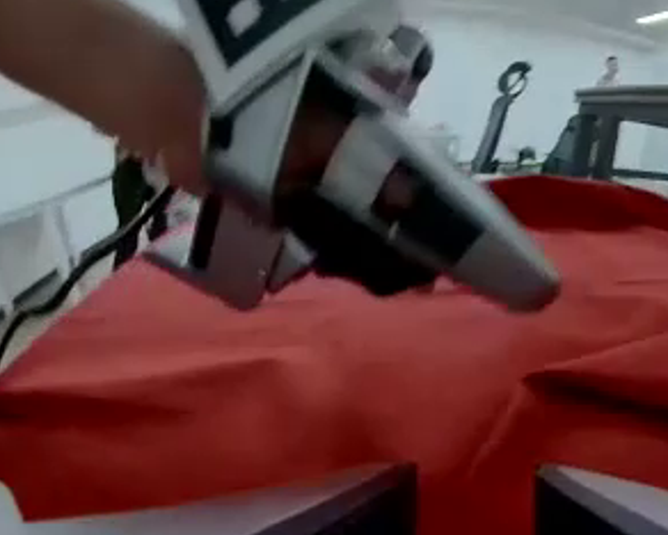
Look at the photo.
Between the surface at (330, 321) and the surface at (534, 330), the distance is 0.176 m.
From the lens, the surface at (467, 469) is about 0.151 m away.
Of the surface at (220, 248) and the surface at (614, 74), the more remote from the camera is the surface at (614, 74).
